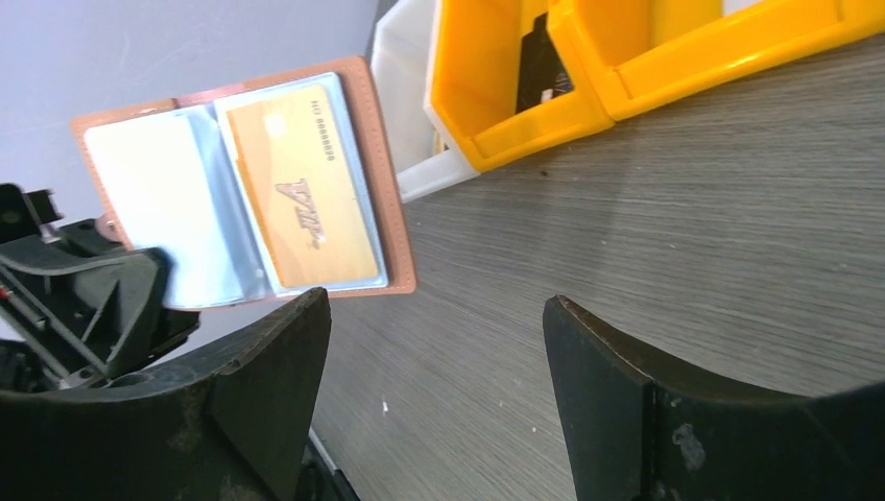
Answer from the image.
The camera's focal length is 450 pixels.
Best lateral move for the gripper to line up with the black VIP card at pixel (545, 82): right.
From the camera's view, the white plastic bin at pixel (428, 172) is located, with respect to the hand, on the left.
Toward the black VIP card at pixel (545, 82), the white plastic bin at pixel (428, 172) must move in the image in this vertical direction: up.
